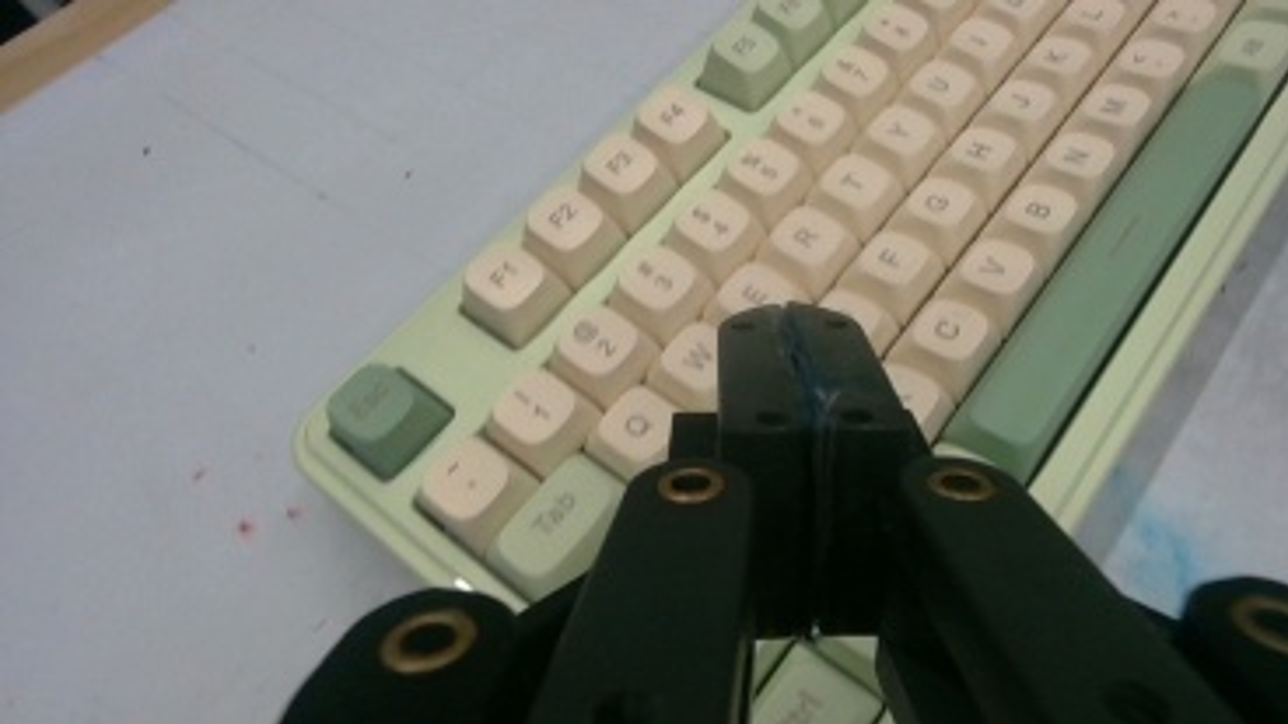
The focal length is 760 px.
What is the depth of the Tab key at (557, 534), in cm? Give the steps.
Actual span ≈ 2.6 cm
Edges: (511, 584), (612, 477)
Apparent span = √((612 - 511)² + (584 - 477)²) = 147 px
Distance from the camera = focal length × actual span / apparent span = 760 × 2.6 / 147 = 13.4 cm
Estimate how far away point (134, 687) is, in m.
0.168
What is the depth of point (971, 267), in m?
0.158
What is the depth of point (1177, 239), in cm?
16.6
